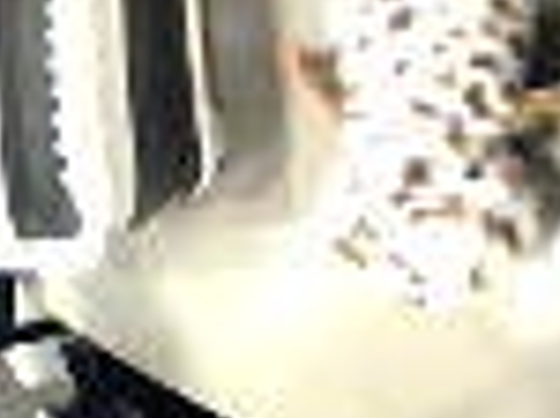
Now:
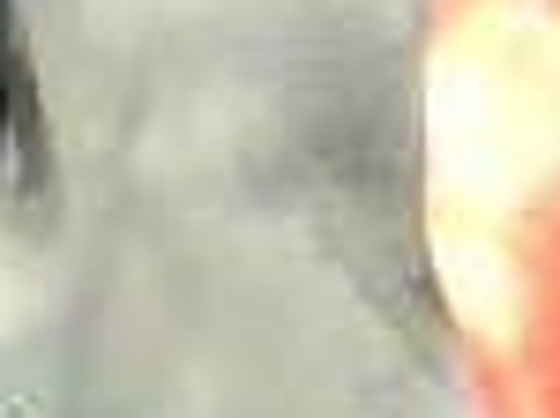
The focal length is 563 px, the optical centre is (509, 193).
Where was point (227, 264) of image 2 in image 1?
out of view
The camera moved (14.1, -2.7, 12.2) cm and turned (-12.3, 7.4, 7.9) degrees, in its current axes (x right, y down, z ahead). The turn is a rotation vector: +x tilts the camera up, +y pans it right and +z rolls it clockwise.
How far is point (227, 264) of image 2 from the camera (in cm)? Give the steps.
Match in image 1: out of view, so can't triangulate
Depth ≈ 13.9 cm
